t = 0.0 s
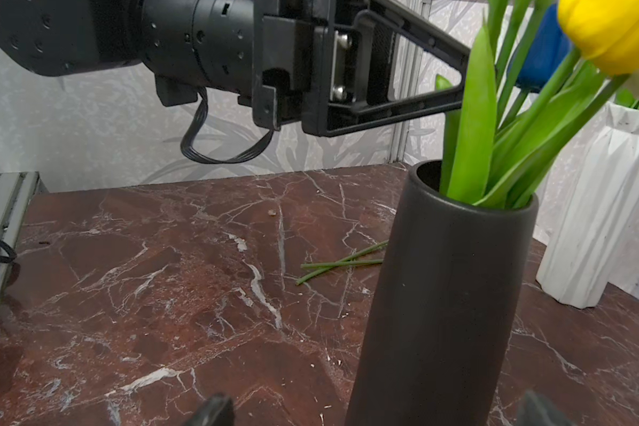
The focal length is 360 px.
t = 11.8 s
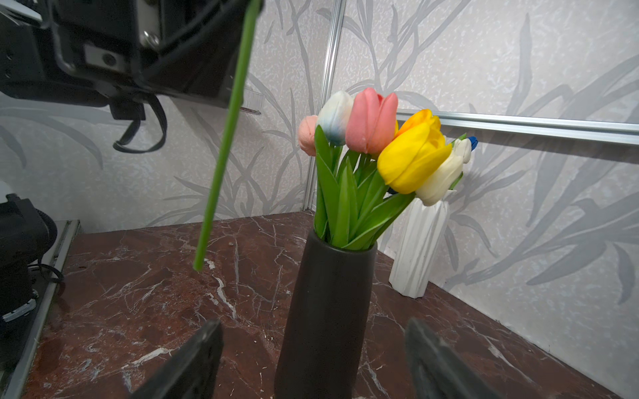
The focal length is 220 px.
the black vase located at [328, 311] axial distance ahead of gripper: 82mm.
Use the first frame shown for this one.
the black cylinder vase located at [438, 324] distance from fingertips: 96mm.
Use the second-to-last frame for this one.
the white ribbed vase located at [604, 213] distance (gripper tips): 437mm.
